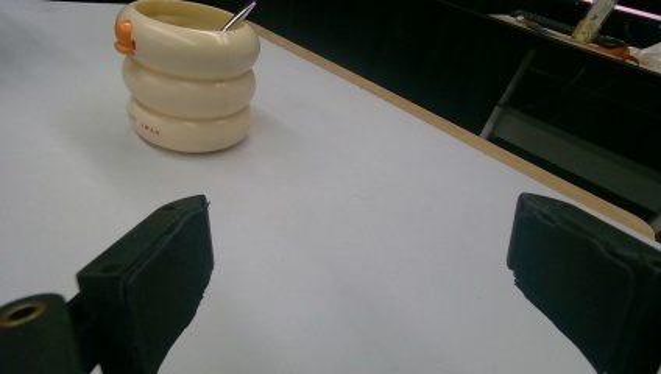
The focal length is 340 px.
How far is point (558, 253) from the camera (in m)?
0.076
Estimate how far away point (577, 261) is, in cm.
7.1
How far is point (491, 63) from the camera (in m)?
1.549
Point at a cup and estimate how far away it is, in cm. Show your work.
Pixel: (189, 61)
Edge pixels: (123, 76), (253, 76)
Span in the image = 253 - 123 = 130 px
Real span: about 9.5 cm
Distance = focal length * real span / span in the image = 340 * 9.5 / 130 = 24.8 cm
